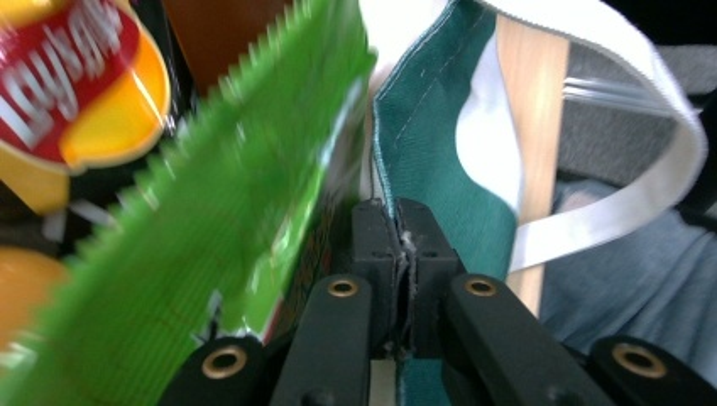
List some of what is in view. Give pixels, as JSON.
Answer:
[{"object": "green packet", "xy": [210, 222]}]

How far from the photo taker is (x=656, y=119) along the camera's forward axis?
43.39 inches

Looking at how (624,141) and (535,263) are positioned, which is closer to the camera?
(535,263)

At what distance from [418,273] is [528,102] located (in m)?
0.228

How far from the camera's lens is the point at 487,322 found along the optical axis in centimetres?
6.2

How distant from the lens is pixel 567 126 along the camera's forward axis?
3.711 ft

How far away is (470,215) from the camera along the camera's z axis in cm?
18.5

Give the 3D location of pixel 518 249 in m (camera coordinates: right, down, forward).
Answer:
(0.087, 0.025, 0.201)

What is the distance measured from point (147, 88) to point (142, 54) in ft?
0.035

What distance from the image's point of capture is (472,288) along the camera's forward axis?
7.3 centimetres

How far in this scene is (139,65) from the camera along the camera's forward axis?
12.0 centimetres

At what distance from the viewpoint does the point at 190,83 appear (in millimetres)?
131

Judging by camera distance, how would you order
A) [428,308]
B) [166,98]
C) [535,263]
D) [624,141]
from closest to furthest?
1. [428,308]
2. [166,98]
3. [535,263]
4. [624,141]

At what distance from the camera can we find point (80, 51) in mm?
107

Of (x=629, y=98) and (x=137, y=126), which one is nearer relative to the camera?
(x=137, y=126)

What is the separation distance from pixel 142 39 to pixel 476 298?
12.6cm

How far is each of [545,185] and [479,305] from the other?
0.629 feet

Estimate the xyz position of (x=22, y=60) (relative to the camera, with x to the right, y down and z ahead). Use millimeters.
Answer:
(-88, -38, 96)
